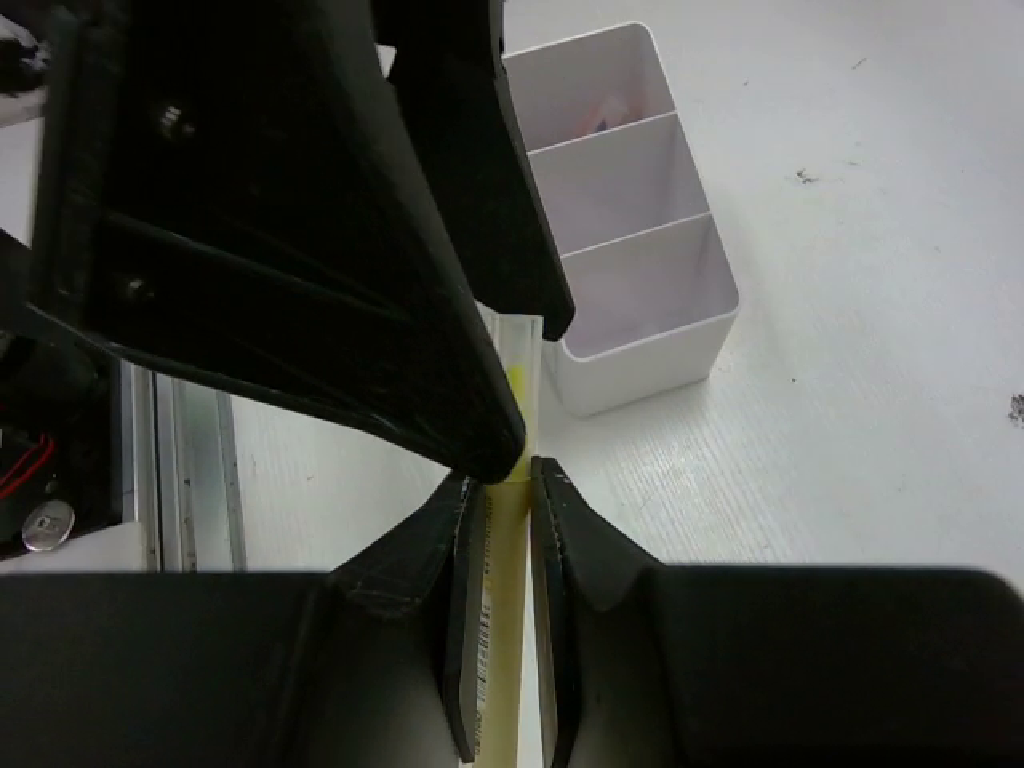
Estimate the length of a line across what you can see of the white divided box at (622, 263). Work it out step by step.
Actual size ≈ 19.0 cm
Endpoints: (554, 45), (662, 390)
Size in pixels = √((662 - 554)² + (390 - 45)²) = 362 px
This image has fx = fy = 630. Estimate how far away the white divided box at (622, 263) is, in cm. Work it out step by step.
Depth = focal length × actual size / size in pixels = 630 × 19.0 / 362 = 33.1 cm
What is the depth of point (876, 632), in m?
0.031
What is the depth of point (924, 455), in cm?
33.8
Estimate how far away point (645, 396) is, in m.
0.363
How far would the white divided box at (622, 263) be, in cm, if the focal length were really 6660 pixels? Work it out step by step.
Depth = focal length × actual size / size in pixels = 6660 × 19.0 / 362 = 349.6 cm
